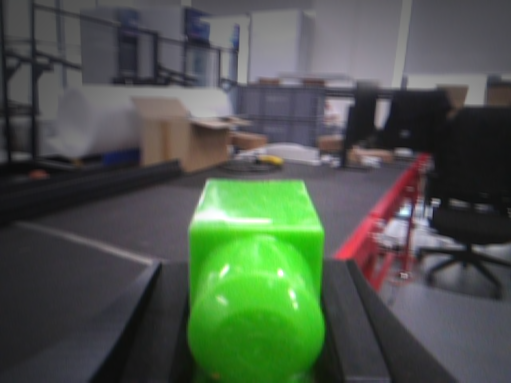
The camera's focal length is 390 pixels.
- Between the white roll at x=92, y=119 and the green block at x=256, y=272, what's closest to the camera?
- the green block
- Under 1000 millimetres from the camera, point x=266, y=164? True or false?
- false
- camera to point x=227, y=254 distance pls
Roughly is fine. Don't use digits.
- ninety-five millimetres
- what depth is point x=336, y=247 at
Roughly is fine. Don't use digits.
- one thousand thirty millimetres
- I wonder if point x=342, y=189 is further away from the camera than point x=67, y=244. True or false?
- true
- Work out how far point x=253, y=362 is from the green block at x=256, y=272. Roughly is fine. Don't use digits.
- nineteen millimetres
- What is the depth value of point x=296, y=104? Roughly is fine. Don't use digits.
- two thousand seven hundred eight millimetres
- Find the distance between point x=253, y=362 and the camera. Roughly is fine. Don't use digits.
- eighty-seven millimetres
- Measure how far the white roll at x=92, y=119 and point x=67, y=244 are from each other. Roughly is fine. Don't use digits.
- one thousand seventeen millimetres
